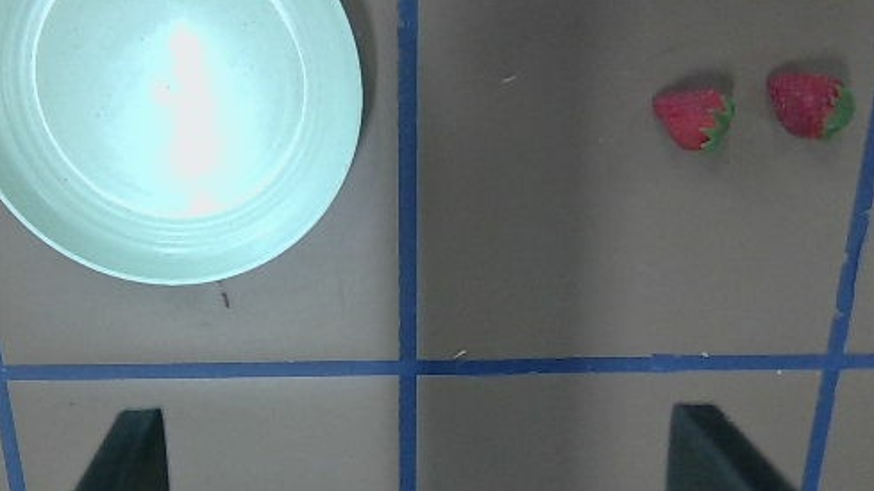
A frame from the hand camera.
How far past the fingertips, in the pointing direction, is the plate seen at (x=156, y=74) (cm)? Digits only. 27.2
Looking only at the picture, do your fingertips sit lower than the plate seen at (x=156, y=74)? yes
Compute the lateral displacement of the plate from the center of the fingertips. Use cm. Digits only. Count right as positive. -11.7
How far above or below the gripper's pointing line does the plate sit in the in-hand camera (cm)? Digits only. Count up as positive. 5.6
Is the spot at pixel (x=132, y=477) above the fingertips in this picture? no
